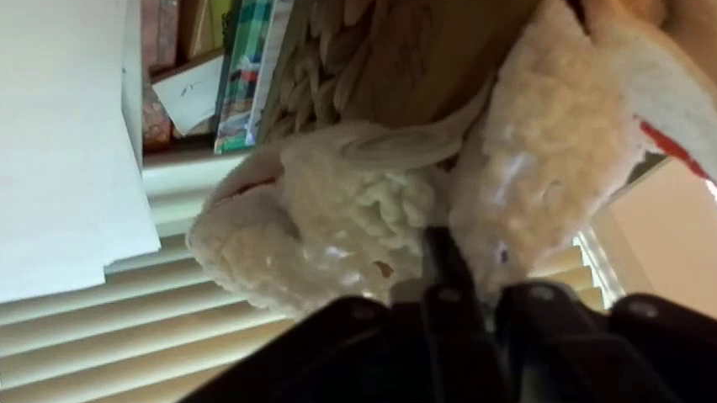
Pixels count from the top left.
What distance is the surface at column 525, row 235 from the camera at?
Roughly 14.5 centimetres.
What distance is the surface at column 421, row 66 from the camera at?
Roughly 20.0 centimetres.
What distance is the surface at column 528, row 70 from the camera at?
Roughly 14.7 centimetres.
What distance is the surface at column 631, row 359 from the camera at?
Roughly 9.9 centimetres.
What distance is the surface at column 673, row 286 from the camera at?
Roughly 53.0 centimetres.
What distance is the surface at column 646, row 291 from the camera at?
Roughly 52.2 centimetres.
